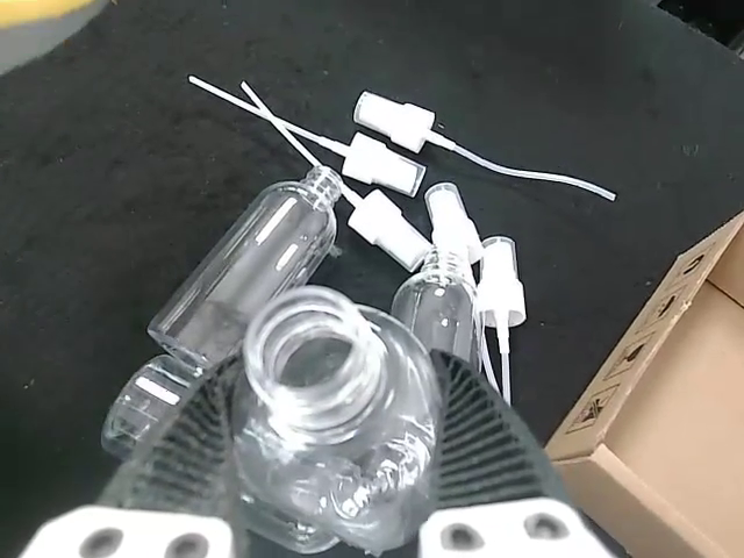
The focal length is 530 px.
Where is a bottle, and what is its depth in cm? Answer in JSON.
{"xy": [283, 237], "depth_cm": 22.9}
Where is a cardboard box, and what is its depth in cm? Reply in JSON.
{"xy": [646, 452], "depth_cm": 24.3}
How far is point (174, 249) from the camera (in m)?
0.251
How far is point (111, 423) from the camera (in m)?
0.203
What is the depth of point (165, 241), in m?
0.252
